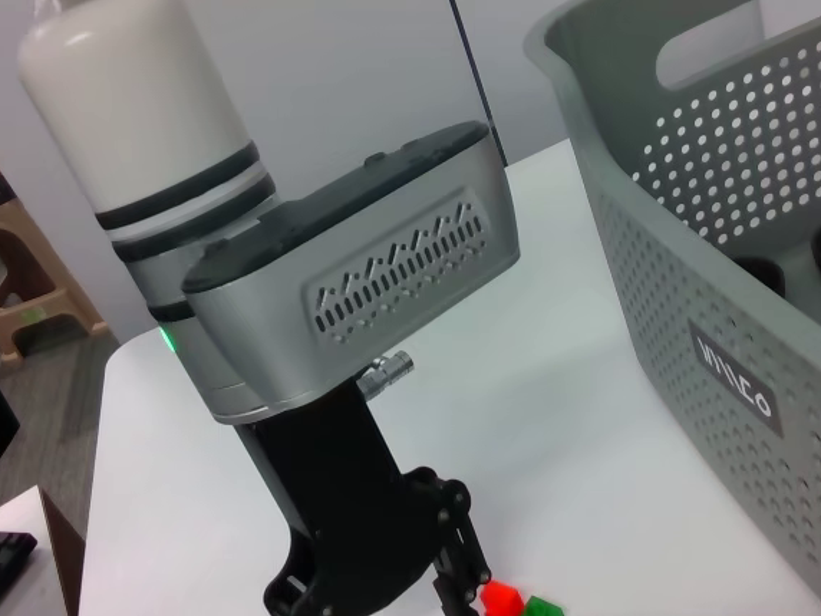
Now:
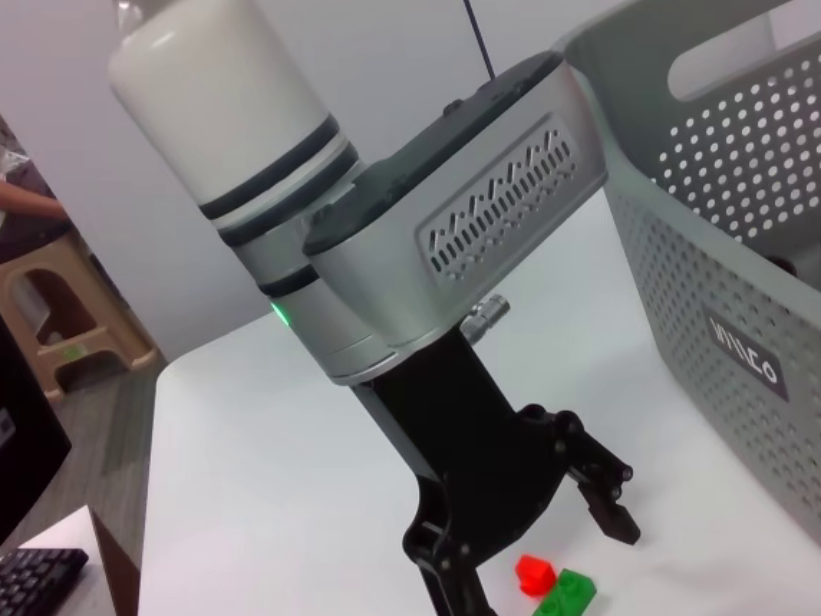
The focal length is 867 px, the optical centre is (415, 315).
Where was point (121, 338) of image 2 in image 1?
[80, 302]
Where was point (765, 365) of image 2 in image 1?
[758, 396]
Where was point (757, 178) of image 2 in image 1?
[745, 173]
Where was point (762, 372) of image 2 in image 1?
[754, 403]
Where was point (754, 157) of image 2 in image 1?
[743, 150]
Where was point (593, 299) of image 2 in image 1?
[568, 294]
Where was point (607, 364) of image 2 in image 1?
[582, 366]
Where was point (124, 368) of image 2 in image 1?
[83, 332]
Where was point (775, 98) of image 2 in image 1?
[769, 88]
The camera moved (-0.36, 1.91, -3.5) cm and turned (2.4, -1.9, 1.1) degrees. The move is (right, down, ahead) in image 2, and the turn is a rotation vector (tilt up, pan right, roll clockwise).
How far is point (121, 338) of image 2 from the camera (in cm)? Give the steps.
Match in image 1: (80, 302)
Lens distortion: small
Corrected for the turn = (80, 302) rotated by (-2.4, 1.9, -1.1) degrees = (113, 344)
Parallax in x = 113 - 121 = -8 px, too small to triangulate
Depth by eye ~ 252.3 cm
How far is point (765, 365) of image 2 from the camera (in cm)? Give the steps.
Match in image 1: (758, 396)
Lens distortion: small
Corrected for the turn = (758, 396) rotated by (-2.4, 1.9, -1.1) degrees = (795, 427)
Parallax in y = 427 - 365 = 62 px
Pixels from centre = 427 - 315 = 112 px
Depth = (focal length * move down - pixels from centre * move ahead) / parallax = (867 * 1.91 - 112 * (-3.5)) / 62 = (1655.97 - (-392)) / 62 = 2047.97 / 62 = 33.0 cm
